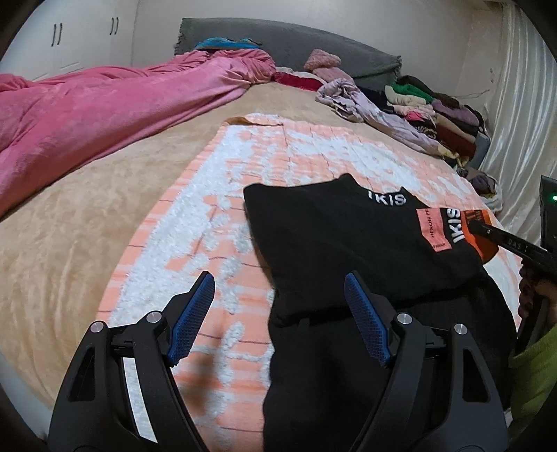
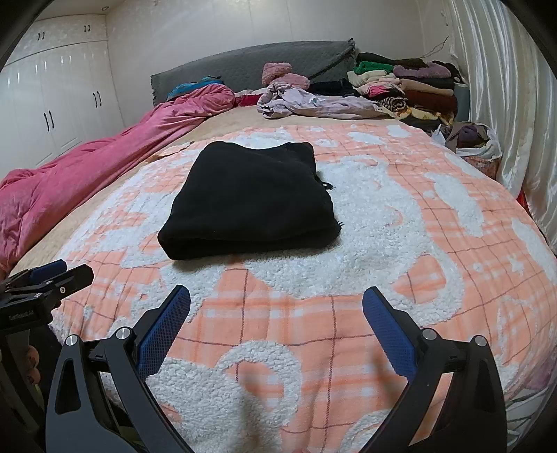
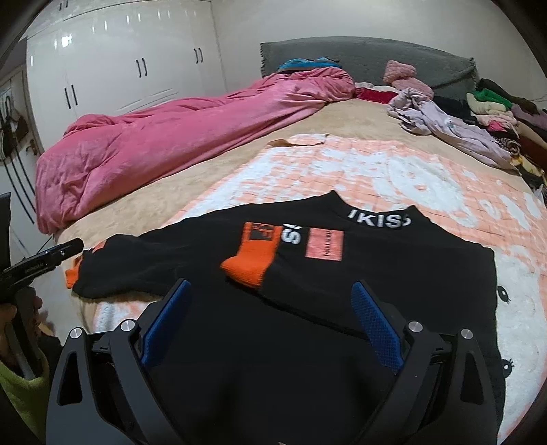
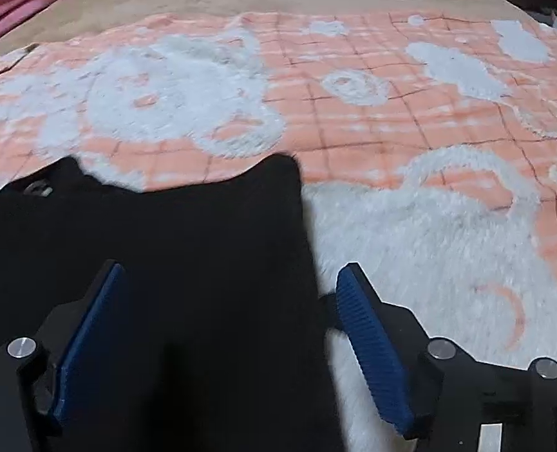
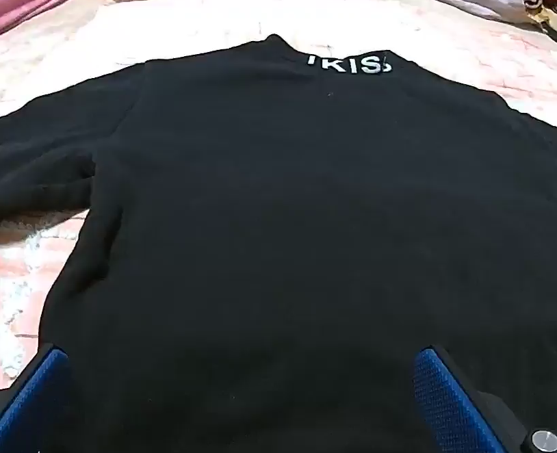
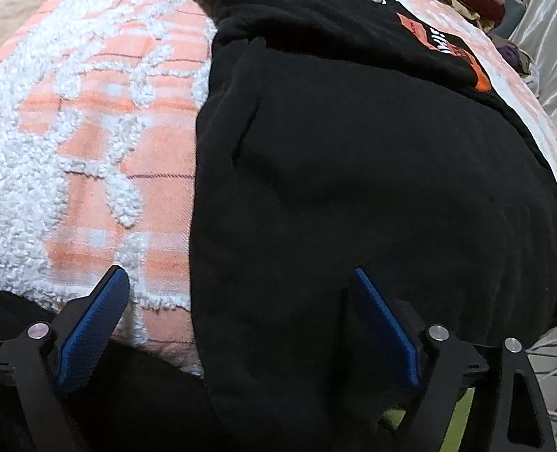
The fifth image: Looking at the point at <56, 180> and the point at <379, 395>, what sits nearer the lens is the point at <379, 395>.
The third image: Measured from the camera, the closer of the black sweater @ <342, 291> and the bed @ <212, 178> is the black sweater.
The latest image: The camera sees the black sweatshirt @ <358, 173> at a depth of 137 millimeters.
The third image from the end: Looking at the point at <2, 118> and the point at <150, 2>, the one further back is the point at <150, 2>.
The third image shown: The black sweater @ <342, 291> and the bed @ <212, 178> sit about 372 millimeters from each other.
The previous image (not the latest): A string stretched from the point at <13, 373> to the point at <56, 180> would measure 114 millimeters.
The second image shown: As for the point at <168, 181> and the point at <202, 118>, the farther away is the point at <202, 118>.
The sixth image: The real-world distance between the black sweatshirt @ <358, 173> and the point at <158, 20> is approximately 168 millimeters.
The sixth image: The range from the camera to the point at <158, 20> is 158 millimeters.
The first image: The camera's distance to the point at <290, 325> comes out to 152 millimeters.
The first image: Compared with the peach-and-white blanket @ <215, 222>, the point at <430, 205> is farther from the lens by 145 millimeters.
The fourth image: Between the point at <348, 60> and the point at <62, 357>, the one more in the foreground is the point at <62, 357>.
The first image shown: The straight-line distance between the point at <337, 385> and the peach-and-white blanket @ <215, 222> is 197 millimeters.
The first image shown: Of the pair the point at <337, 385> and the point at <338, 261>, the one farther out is the point at <338, 261>.
